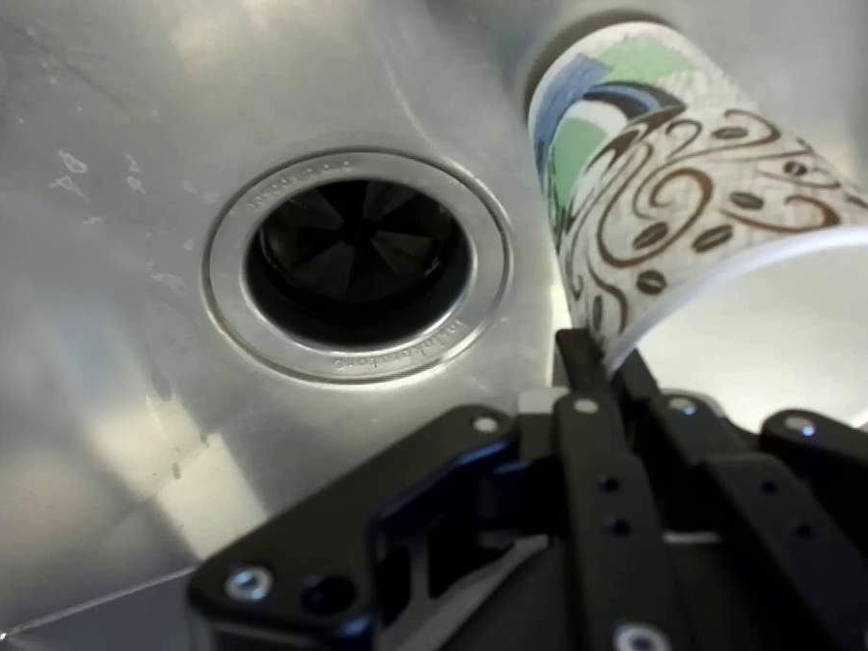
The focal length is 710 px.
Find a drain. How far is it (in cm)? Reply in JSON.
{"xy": [358, 257], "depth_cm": 30.8}
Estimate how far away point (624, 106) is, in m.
0.176
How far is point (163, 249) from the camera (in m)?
0.253
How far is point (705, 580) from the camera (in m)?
0.088
